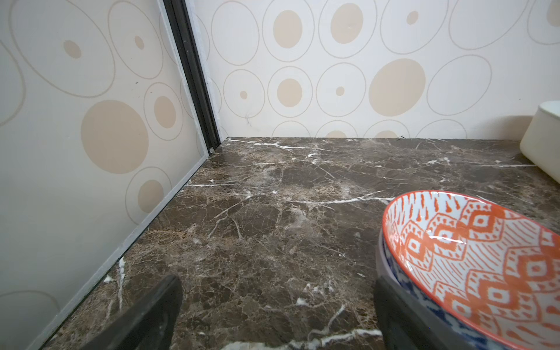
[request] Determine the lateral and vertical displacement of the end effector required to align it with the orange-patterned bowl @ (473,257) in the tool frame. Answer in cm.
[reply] right 17.0 and down 4.6
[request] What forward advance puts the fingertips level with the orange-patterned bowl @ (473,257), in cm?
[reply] 5.7
